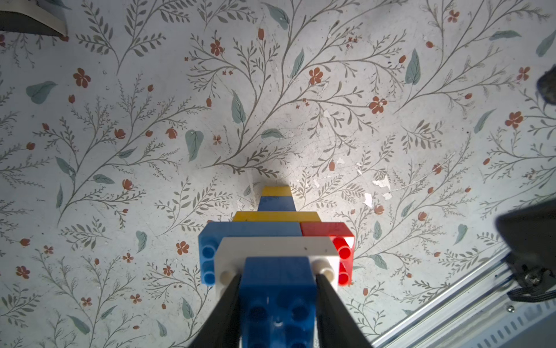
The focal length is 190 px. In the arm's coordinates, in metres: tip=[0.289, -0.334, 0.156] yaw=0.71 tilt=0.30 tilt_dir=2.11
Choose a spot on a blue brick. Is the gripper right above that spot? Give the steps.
Blue brick: at (276, 286)
Going straight down, the gripper lands at: (277, 284)
Offset right in the image ≈ -0.001 m
Offset up in the image ≈ 0.013 m
Image right, in the arm's axes = (cos(yaw), sin(yaw)) = (cos(0.71), sin(0.71)) = (0.758, 0.652)
Image up, in the arm's axes = (-sin(yaw), cos(yaw)) = (-0.652, 0.758)
Move = offset right × image right + offset up × image up = -0.001 × (0.758, 0.652) + 0.013 × (-0.652, 0.758) = (-0.009, 0.009) m
New position = tip + move = (0.289, -0.334) + (-0.009, 0.009) = (0.280, -0.325) m
Distance to move = √((-0.009)² + 0.009²) = 0.013 m
Lined up (within 0.02 m)? 0.013 < 0.02, so yes
